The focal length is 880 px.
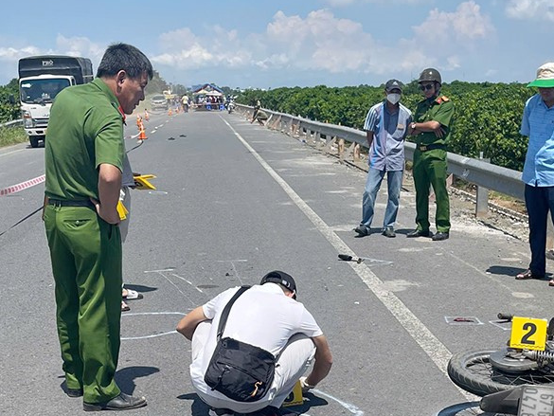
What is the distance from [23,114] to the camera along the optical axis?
31.5m

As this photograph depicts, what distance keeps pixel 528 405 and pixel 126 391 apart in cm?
239

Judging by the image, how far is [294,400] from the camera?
4.98 meters

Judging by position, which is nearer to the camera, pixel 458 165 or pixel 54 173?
pixel 54 173

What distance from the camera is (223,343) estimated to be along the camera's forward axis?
456 cm

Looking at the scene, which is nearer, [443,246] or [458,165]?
[443,246]

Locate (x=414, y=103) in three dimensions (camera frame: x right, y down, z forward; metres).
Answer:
(3.60, -2.73, 22.80)

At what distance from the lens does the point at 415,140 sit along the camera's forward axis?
1101cm

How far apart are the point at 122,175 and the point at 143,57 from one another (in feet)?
2.31

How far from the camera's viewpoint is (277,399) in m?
4.69

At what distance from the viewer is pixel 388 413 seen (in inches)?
188

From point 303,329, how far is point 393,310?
242 centimetres

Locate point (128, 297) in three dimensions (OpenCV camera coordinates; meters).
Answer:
(-1.26, 0.76, 7.53)

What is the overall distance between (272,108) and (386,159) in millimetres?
52220

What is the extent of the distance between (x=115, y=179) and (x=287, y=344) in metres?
1.27

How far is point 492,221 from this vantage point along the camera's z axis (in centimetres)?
1188

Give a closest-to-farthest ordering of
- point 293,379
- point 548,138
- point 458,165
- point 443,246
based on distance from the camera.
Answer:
point 293,379 → point 548,138 → point 443,246 → point 458,165

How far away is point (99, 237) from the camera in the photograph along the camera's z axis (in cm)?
491

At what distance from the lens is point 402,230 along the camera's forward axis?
11126mm

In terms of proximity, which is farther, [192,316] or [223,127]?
[223,127]

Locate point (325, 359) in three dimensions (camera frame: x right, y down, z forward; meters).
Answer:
(0.27, 0.85, 4.89)

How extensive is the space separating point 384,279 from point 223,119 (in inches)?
1941

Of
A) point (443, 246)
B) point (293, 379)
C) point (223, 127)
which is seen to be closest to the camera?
point (293, 379)
